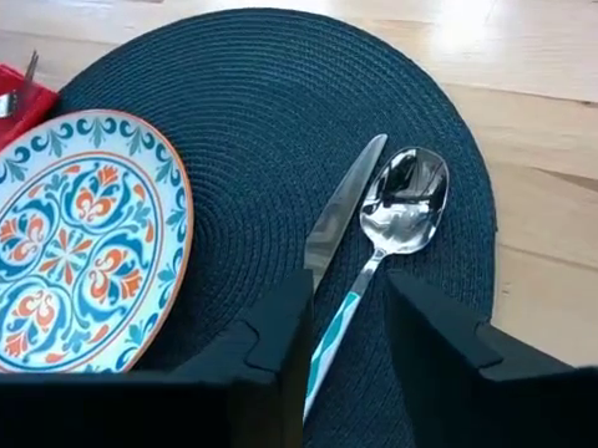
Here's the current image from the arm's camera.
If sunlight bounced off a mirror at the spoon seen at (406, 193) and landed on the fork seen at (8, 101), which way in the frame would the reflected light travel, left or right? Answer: left
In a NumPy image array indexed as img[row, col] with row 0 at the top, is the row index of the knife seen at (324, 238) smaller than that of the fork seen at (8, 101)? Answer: no
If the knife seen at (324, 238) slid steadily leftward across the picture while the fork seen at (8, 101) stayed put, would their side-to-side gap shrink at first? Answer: yes
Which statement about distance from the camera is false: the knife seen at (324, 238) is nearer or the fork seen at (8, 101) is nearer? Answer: the fork is nearer
